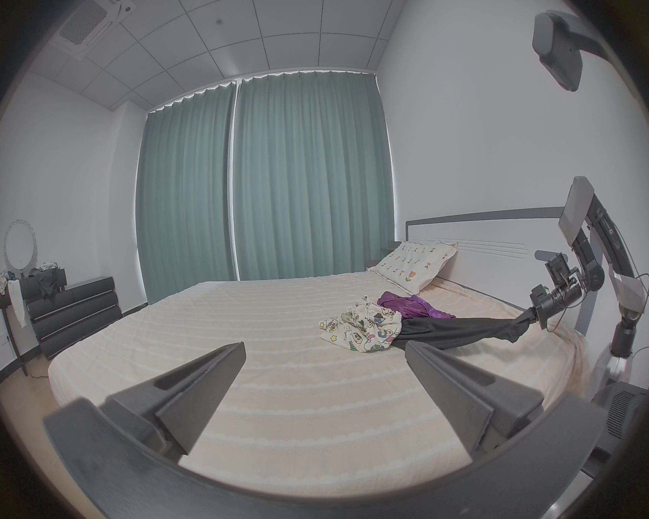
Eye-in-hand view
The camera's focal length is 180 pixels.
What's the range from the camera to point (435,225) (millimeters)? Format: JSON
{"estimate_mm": 1128}

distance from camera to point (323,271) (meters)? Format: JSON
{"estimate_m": 1.890}

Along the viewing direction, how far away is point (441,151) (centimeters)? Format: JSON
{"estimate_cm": 95.5}

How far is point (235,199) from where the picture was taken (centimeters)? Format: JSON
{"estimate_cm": 172.5}

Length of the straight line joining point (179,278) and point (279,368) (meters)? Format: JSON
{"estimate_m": 2.138}

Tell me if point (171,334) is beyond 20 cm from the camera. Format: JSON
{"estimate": true}

